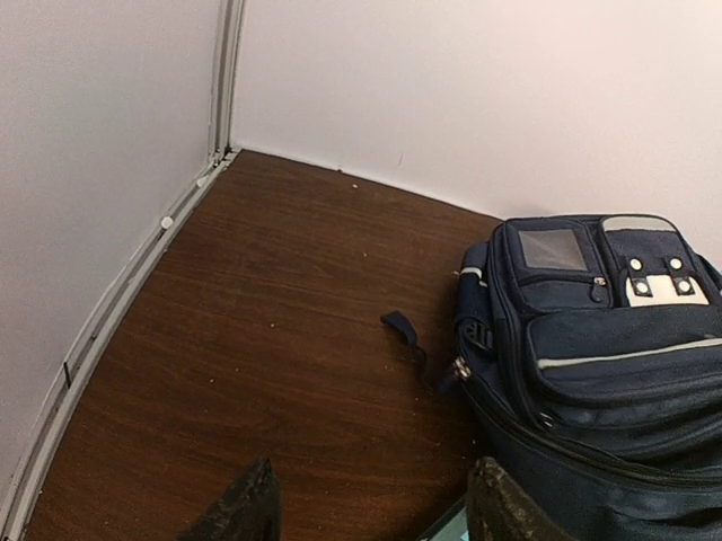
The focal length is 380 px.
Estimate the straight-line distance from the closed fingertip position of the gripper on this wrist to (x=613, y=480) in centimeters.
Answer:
23.1

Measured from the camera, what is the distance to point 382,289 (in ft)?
1.470

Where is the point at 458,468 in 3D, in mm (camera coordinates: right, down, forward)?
(81, 171, 315)

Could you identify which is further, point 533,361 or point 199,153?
point 199,153

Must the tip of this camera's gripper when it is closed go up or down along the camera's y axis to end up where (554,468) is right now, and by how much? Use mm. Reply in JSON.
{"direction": "down", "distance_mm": 87}

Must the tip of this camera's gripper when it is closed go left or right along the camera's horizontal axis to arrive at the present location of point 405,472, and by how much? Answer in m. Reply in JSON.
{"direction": "right", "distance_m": 0.030}

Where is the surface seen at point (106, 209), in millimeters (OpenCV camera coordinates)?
(-291, -81, 344)

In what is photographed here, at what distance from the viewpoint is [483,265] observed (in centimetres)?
41.3

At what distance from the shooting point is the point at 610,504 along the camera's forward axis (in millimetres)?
211

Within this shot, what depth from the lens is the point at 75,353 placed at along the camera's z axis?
32.3 centimetres

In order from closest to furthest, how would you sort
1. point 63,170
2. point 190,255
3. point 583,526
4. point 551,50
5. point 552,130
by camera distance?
point 583,526
point 63,170
point 190,255
point 551,50
point 552,130

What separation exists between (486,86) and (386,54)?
0.161 m

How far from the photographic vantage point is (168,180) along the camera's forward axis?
48.2 centimetres

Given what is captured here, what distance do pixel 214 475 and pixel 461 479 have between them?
21.4 centimetres

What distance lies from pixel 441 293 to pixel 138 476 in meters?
0.386

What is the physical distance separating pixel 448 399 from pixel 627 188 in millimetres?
556

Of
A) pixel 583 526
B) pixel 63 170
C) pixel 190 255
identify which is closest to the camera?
pixel 583 526

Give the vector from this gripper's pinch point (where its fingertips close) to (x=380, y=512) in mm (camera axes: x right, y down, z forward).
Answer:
(7, 135, 179)

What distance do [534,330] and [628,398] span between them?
0.102 meters

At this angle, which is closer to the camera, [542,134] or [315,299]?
[315,299]

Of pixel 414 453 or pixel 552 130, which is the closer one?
pixel 414 453

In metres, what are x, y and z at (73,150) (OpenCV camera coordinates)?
(-0.270, -0.120, 0.258)

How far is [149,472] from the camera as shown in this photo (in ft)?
0.791

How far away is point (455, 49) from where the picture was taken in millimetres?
482

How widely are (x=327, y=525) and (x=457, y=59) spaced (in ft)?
1.968

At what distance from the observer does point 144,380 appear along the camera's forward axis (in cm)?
29.3

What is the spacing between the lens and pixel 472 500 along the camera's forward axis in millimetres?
88
